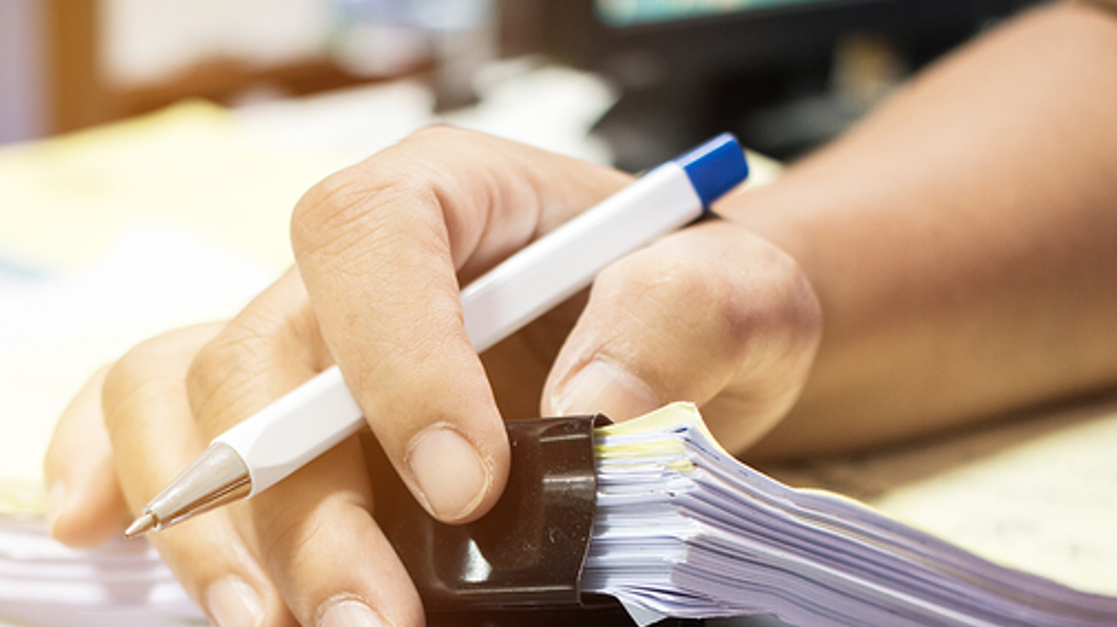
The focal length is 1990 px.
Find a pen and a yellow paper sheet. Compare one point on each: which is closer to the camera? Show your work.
Pen: pixel (484, 325), depth ≈ 33.9 cm
Yellow paper sheet: pixel (102, 190), depth ≈ 79.5 cm
Compare the depths: 33.9 < 79.5
Closer: pen
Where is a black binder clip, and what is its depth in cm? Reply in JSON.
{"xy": [537, 570], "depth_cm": 29.8}
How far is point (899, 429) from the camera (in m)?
0.442
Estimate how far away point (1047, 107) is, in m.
0.484
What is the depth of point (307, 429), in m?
0.322
